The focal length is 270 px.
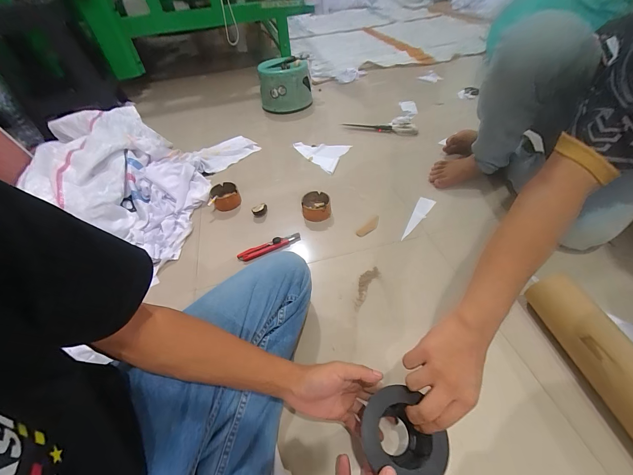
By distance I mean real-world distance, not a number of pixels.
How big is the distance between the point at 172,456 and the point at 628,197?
939 millimetres

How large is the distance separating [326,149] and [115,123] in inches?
31.41

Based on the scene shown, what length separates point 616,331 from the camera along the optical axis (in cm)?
42.6

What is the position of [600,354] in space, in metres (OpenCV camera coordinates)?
(0.454, 0.186, 0.438)

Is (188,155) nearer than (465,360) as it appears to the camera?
No

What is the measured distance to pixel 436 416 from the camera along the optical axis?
1.088 feet

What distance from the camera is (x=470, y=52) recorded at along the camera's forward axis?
2063mm

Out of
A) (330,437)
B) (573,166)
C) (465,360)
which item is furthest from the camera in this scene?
(330,437)

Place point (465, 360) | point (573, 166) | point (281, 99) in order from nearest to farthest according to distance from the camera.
point (465, 360)
point (573, 166)
point (281, 99)

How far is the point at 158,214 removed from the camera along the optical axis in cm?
79.2

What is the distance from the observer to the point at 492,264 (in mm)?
390

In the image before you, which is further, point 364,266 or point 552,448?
point 364,266

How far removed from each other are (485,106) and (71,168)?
3.831 ft

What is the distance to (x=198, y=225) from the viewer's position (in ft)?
2.677

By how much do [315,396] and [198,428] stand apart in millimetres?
160

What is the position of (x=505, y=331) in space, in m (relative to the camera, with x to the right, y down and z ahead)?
(0.347, 0.173, 0.503)

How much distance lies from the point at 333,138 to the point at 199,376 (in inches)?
44.96

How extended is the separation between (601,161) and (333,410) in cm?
51.2

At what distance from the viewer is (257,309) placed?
0.470 metres

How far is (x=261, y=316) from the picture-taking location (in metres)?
0.467

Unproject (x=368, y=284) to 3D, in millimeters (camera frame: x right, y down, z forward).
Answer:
(119, 107, 627)

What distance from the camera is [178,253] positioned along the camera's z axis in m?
0.741

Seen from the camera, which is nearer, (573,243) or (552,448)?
(552,448)
